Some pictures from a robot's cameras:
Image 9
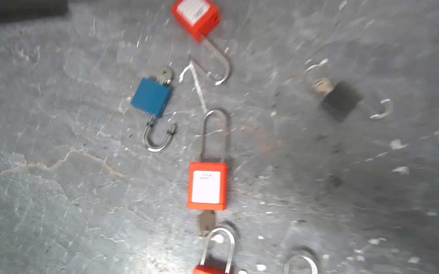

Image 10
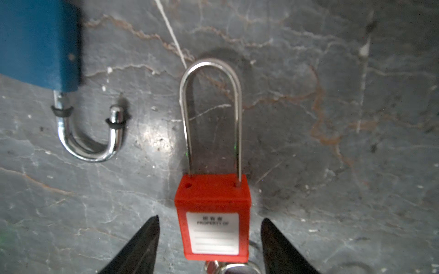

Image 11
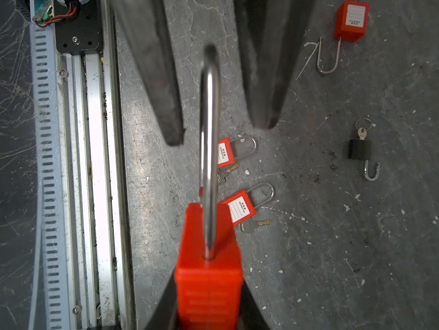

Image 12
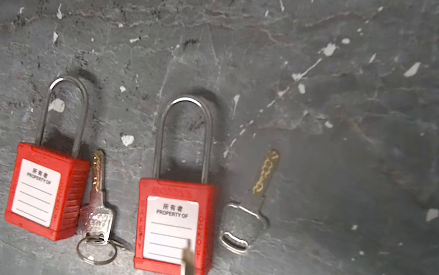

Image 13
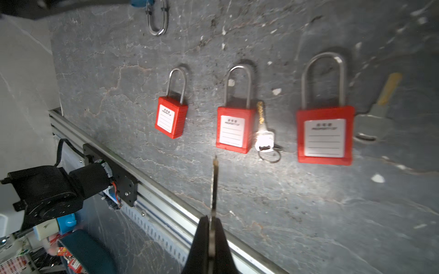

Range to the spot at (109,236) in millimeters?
457 millimeters
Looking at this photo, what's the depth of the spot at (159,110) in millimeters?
216 millimeters
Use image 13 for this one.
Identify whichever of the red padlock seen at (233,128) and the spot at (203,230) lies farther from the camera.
the red padlock seen at (233,128)
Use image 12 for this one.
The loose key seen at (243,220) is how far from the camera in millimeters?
183 millimeters
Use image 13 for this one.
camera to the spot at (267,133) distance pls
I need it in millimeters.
168 millimeters
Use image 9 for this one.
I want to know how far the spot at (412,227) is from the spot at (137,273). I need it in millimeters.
283 millimeters
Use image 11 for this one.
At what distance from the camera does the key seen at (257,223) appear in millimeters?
300 millimeters
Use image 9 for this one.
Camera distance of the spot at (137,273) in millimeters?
243 millimeters
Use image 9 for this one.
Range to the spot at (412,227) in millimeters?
211 millimeters
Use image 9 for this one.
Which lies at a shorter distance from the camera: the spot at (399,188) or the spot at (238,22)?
the spot at (399,188)
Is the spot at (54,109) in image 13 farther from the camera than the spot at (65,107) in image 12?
yep
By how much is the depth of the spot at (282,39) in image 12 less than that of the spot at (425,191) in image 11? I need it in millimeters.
132 millimeters
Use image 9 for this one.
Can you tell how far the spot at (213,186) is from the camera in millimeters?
232 millimeters
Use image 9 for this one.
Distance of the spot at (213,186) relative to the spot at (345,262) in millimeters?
148 millimeters
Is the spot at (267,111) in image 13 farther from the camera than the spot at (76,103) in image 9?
nope
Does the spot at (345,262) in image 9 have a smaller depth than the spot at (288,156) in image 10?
nope
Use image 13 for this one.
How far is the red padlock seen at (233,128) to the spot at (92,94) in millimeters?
335 millimeters
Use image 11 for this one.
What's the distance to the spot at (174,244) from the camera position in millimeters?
291 millimeters
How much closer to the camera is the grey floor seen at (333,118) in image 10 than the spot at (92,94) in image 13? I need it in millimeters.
257 millimeters
